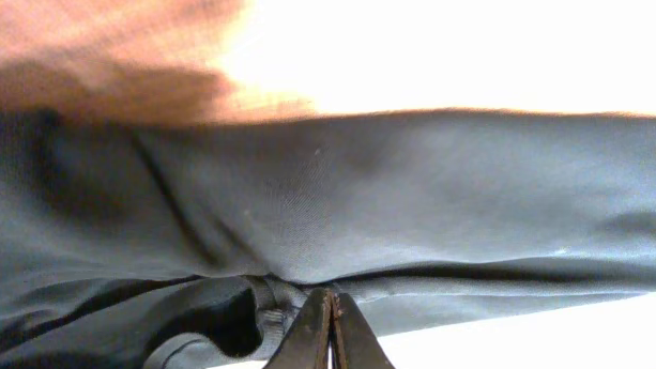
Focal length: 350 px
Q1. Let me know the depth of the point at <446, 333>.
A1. 260 mm.

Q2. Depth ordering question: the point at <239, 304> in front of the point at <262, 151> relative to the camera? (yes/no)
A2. No.

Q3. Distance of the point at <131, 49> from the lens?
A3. 123 mm.

